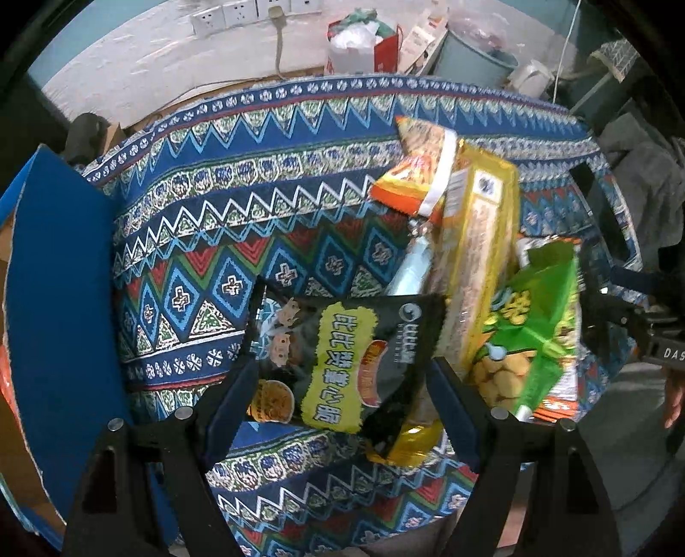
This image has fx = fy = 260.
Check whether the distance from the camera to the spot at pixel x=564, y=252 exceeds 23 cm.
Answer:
Nope.
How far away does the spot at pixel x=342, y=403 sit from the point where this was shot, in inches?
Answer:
4.5
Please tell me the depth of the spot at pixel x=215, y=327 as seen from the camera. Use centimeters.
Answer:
15.0
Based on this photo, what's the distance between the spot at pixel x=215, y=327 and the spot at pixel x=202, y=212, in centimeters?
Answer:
8.1
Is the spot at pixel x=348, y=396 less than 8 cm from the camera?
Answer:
Nope.
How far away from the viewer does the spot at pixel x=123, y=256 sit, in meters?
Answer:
0.162
